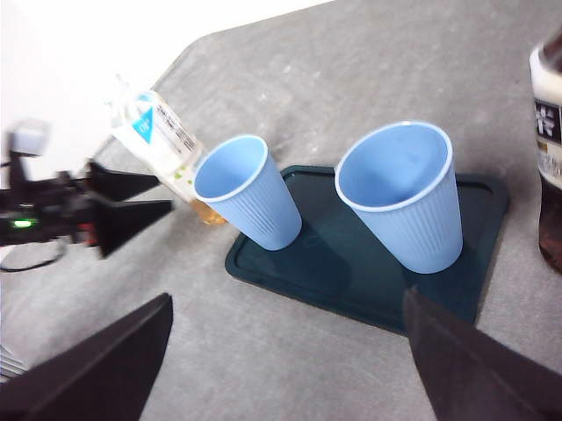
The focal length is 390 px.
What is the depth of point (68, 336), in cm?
51.9
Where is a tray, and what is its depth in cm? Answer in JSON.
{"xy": [336, 267], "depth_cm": 37.9}
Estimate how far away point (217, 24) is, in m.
0.930
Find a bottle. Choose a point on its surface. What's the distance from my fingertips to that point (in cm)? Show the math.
Where the fingertips would meet: pixel (291, 304), depth ~ 12.3 cm
Bottle: pixel (145, 123), depth ~ 41.2 cm
Ahead = object depth - fingertip depth = 41.2 - 12.3 = 28.9 cm
Right of the fingertips ~ -14.9 cm
Down from the fingertips ~ -11.9 cm
Straight-line distance = sqrt(ahead**2 + right**2 + down**2) = sqrt(28.9**2 + (-14.9)**2 + (-11.9)**2) = 34.6 cm
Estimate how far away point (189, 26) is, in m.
0.968
